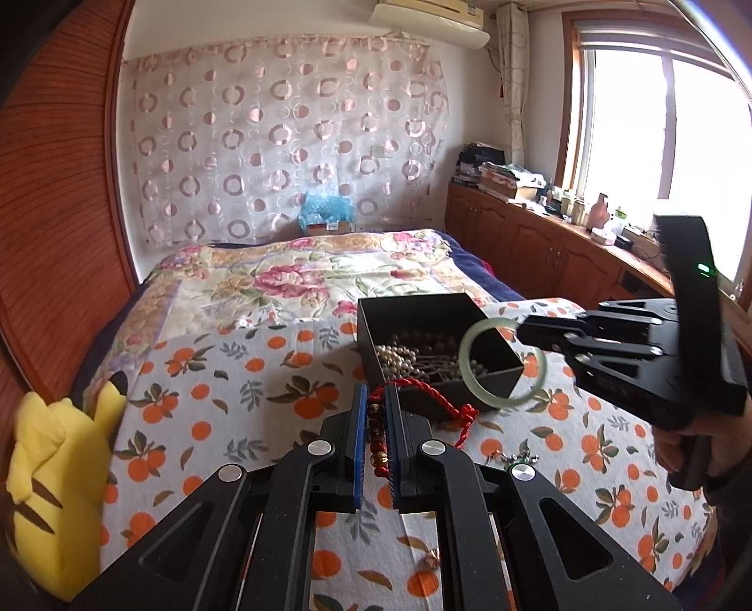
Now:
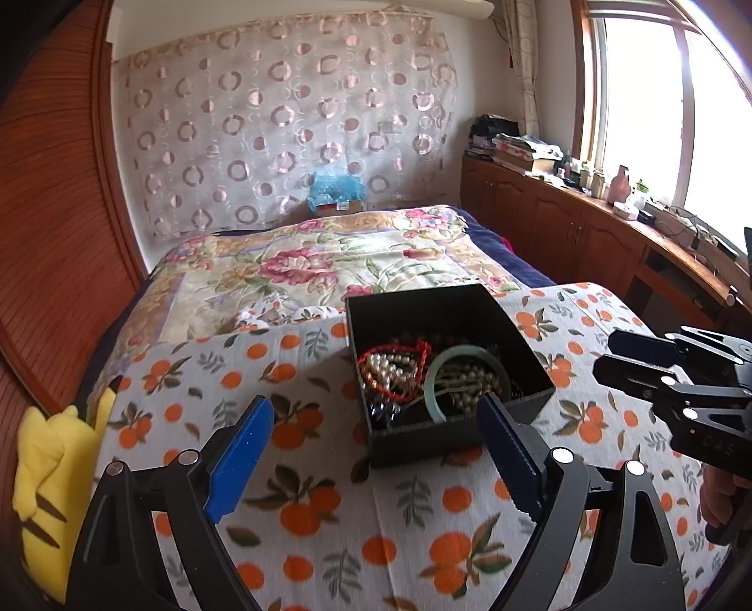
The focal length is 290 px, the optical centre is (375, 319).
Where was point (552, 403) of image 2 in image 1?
[522, 384]
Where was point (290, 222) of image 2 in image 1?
[281, 238]
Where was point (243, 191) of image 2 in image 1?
[237, 205]
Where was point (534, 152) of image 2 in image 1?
[518, 180]
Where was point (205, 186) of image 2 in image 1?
[200, 197]
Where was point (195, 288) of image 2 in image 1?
[191, 296]
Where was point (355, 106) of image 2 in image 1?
[350, 129]
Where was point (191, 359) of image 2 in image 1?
[215, 347]
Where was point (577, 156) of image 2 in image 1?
[559, 185]
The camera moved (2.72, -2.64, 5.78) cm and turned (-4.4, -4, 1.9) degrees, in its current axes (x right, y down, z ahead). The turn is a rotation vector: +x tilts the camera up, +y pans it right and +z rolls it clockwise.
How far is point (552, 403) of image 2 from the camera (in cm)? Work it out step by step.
Same point in image 1: (522, 384)
Lens distortion: too large to triangulate
Estimated depth ≈ 21.5 cm
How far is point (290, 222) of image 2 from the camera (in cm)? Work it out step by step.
Same point in image 1: (281, 238)
Lens distortion: too large to triangulate
Estimated depth ≈ 188.2 cm
